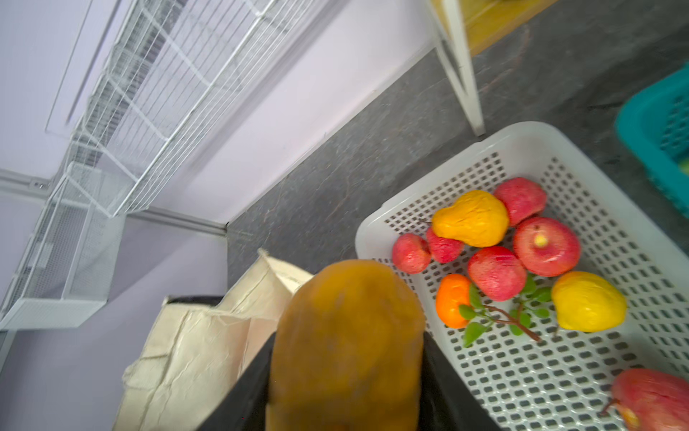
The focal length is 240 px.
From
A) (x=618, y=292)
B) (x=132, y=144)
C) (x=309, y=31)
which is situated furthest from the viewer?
(x=132, y=144)

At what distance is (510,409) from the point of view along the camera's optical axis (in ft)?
0.935

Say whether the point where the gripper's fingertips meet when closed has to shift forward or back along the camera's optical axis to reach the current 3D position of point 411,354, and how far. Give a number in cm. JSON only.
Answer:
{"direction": "back", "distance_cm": 1.9}

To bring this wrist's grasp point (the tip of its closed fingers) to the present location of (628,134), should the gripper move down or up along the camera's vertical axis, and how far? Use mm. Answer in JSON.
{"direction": "up", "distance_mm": 111}

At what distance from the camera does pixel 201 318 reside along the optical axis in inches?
12.39

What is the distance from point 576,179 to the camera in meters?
0.234

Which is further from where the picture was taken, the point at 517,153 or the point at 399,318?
the point at 517,153

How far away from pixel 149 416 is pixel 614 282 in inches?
21.48

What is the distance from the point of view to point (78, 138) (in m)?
0.468

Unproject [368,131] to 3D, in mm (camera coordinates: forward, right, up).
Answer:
(545, 46, 159)

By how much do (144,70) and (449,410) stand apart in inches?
23.33

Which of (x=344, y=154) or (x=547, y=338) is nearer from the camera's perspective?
(x=547, y=338)

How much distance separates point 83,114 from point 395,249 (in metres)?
0.602

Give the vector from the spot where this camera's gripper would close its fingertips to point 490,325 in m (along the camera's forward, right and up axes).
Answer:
(0.196, 0.172, -0.083)

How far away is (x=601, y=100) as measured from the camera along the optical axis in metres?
0.314

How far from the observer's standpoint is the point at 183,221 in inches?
30.01

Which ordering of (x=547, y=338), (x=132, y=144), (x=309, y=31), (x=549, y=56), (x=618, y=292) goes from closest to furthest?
(x=618, y=292) → (x=547, y=338) → (x=549, y=56) → (x=309, y=31) → (x=132, y=144)

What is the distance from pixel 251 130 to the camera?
59.3 centimetres

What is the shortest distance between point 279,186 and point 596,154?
64.6 cm

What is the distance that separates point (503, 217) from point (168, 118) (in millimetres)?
628

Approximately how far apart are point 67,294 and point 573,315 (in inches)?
27.92

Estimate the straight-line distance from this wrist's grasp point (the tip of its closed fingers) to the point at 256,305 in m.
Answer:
0.261

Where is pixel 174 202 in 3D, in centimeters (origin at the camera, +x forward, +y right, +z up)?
(71.5, -51.4, 1.5)

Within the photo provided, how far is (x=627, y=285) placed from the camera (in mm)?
233

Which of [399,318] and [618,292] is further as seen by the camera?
[618,292]

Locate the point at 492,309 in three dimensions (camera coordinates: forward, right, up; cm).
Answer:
(29.6, 17.7, -11.7)

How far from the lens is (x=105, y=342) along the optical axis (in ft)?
1.730
